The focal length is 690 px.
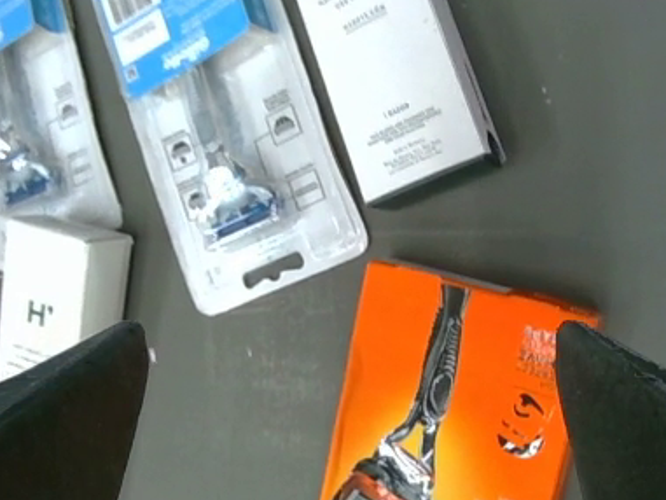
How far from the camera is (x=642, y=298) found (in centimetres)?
27.6

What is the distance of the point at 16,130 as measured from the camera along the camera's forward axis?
1.354ft

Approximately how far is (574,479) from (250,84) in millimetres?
240

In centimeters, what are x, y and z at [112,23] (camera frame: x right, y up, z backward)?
(-11.5, 11.9, -36.3)

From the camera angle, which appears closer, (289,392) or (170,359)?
(289,392)

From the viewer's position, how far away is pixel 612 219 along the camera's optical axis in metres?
0.281

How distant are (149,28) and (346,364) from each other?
19.7 centimetres

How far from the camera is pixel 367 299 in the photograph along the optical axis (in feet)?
0.994

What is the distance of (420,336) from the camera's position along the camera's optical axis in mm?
294

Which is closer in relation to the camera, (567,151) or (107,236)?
(567,151)

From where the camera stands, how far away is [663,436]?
96mm

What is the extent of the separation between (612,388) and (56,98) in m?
0.372

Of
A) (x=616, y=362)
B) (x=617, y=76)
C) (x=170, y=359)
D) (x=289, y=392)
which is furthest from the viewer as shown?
(x=170, y=359)

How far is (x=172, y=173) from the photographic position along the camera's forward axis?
0.367 metres

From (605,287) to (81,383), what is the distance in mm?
228

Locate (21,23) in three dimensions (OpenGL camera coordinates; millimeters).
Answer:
(-174, 127, -389)

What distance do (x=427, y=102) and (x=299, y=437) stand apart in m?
0.178

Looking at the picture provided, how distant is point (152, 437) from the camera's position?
38.3 cm

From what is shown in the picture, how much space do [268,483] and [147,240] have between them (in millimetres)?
145

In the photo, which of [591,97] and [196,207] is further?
[196,207]

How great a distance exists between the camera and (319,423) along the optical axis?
0.340m

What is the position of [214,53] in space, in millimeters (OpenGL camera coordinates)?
(-58, 97, -340)

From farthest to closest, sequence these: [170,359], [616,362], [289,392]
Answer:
[170,359] → [289,392] → [616,362]
